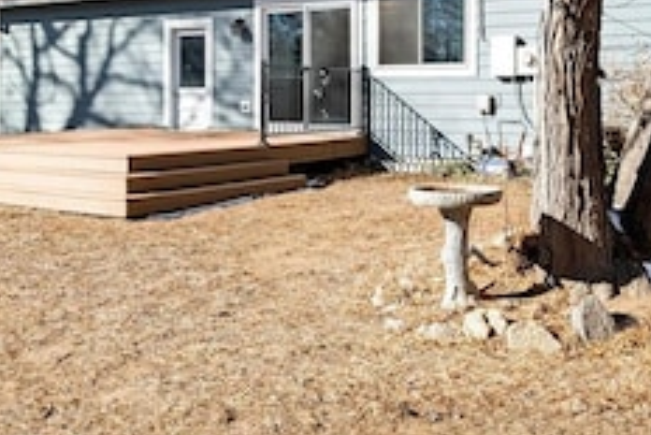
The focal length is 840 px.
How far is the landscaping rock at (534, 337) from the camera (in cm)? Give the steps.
Opposite edges: (505, 337), (563, 346)
Real size ≈ 27.2 cm
Size in the image = sqrt((563 - 505)^2 + (346 - 337)^2) = 59 px
Depth = focal length * real size / size in the image = 840 * 27.2 / 59 = 387.3 cm
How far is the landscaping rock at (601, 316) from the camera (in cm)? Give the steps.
Opposite edges: (567, 319), (633, 319)
Real size ≈ 31.6 cm
Size in the image = 633 - 567 = 66 px
Depth = focal length * real size / size in the image = 840 * 31.6 / 66 = 402.2 cm
